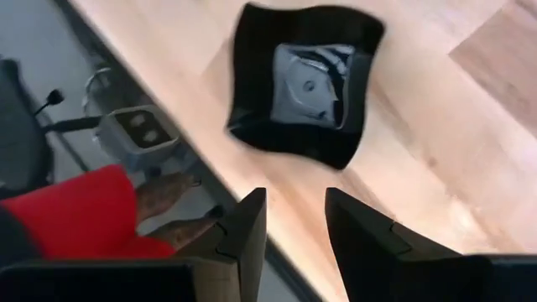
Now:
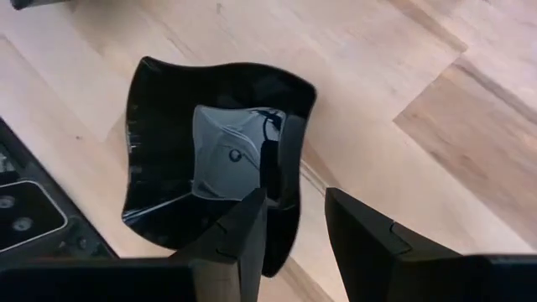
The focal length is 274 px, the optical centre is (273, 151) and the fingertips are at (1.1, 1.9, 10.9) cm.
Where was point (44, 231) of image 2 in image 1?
[163, 142]
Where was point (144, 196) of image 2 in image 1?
[241, 115]
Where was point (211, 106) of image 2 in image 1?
[291, 44]
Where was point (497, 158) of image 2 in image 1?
out of view
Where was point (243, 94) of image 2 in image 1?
[321, 32]
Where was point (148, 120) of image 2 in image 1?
[245, 54]
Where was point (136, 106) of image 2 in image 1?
[240, 42]
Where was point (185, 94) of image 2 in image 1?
[273, 33]
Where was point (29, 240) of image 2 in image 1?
[155, 146]
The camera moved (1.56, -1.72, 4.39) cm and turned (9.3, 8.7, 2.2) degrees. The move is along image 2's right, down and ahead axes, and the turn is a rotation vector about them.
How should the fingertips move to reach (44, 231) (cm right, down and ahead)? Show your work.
In image 1: (163, 142)
Lens distortion: small
With the camera's turn undone = (163, 142) rotated by (-9.3, -8.7, -2.2) degrees = (110, 193)
Parallax in x = 110 - 44 = 66 px
Pixels from centre = 110 - 273 = -163 px
Depth = (focal length · move right - pixels from centre · move ahead) / parallax = (274 · 1.56 - (-163) · 4.39) / 66 = (427.44 - (-715.57)) / 66 = 1143.01 / 66 = 17.3 cm
Right of the camera ≈ -14.7 cm
Down from the camera ≈ 5.1 cm
Offset = (right, down, depth) - fingertips = (-14.7, 5.1, 17.3) - (1.1, 1.9, 10.9) = (-15.8, 3.2, 6.4) cm
Between the fingers? no
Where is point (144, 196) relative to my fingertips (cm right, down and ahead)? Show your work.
In image 1: (241, 115)
Lens distortion: small
With the camera's turn undone = (241, 115) rotated by (-9.3, -8.7, -2.2) degrees = (198, 161)
Parallax in x = 198 - 144 = 54 px
Pixels from centre = 198 - 273 = -75 px
Depth = (focal length · move right - pixels from centre · move ahead) / parallax = (274 · 1.56 - (-75) · 4.39) / 54 = (427.44 - (-329.25)) / 54 = 756.69 / 54 = 14.0 cm
Right of the camera = (x - centre x) · depth / focal length = (144 - 273) · 14.0 / 274 = -6.6 cm
Down from the camera = (y - centre y) · depth / focal length = (196 - 151) · 14.0 / 274 = 2.3 cm
Offset = (right, down, depth) - fingertips = (-6.6, 2.3, 14.0) - (1.1, 1.9, 10.9) = (-7.7, 0.4, 3.1) cm
Between the fingers? no
